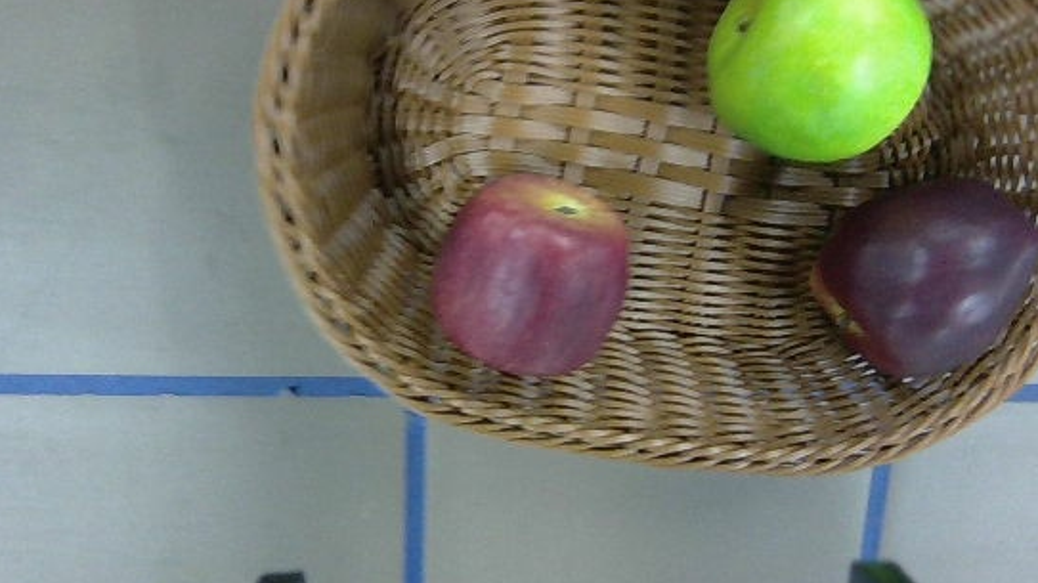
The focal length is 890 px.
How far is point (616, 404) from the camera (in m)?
0.39
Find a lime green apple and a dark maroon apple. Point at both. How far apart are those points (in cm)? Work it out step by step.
Lime green apple: at (819, 54), depth: about 33.1 cm
Dark maroon apple: at (926, 270), depth: about 36.1 cm
Difference across the image: about 9.7 cm
Depth difference = 36.1 - 33.1 = 3.0 cm
Distance = sqrt(difference across the image^2 + depth difference^2) = sqrt(9.7^2 + 3.0^2) = 10.2 cm
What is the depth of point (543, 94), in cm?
39.5
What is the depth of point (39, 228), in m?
0.39
